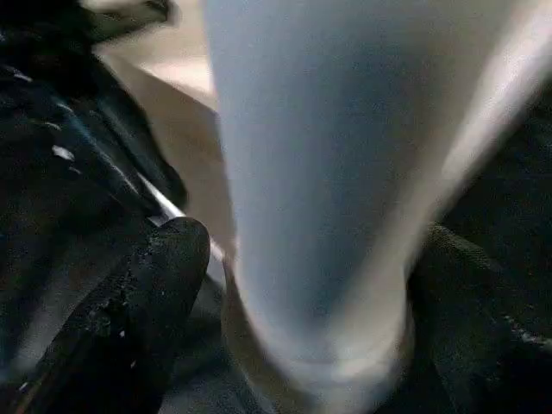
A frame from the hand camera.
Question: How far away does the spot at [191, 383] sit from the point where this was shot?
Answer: Its depth is about 13.4 centimeters.

